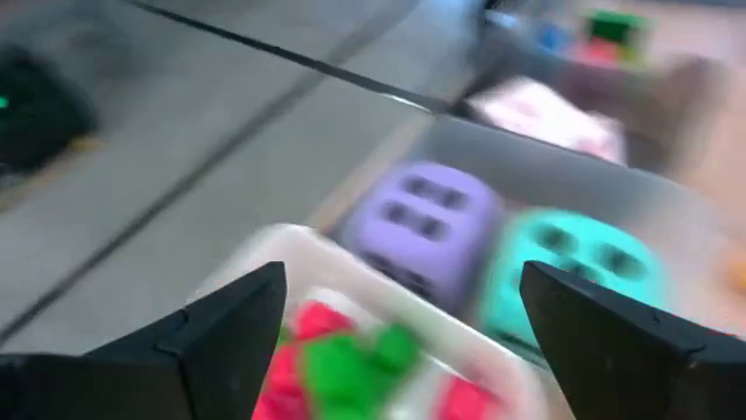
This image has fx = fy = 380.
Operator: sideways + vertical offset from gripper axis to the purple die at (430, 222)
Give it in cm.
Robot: Right: 2.4 cm, then down: 3.2 cm
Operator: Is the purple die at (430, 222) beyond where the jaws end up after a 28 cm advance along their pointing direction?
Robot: No
